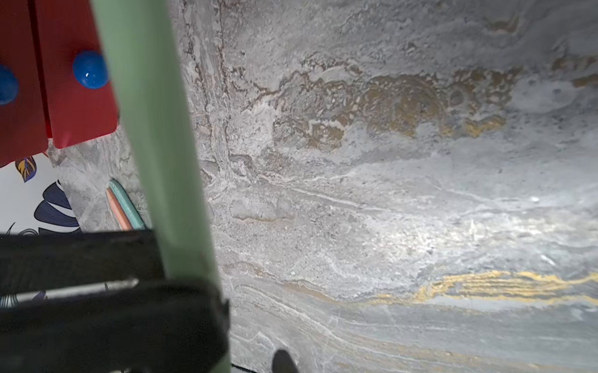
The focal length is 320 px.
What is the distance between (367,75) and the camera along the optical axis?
167 millimetres

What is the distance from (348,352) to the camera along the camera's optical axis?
0.786 ft

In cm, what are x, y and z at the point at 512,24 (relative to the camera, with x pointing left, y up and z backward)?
(-7.5, 5.5, -13.3)

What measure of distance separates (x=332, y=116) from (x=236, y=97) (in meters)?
0.075

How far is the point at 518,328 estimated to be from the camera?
16.9 cm

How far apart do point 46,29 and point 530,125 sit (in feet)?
1.003

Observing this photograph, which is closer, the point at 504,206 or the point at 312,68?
the point at 504,206

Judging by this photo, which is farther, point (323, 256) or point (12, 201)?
point (12, 201)

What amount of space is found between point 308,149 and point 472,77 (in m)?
0.088

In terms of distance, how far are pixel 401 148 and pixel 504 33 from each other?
0.056 meters

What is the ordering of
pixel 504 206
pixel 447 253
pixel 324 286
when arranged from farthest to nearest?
pixel 324 286 → pixel 447 253 → pixel 504 206

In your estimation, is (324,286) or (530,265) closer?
(530,265)

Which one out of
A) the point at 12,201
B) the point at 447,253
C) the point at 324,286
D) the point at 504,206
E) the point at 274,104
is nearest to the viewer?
the point at 504,206

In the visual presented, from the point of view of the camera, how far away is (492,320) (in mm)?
174

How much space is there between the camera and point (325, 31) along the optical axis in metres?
0.171

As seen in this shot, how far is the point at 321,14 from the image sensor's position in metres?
0.169

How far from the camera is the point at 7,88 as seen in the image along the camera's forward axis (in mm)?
201

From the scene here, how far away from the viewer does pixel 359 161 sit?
18.5 cm

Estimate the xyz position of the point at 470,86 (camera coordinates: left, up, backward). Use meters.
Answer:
(-0.068, 0.038, -0.146)

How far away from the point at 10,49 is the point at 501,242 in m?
0.326

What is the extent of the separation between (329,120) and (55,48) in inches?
9.06

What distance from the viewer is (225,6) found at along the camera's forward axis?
0.659ft

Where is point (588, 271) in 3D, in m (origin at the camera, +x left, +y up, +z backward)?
(-0.109, -0.031, -0.147)
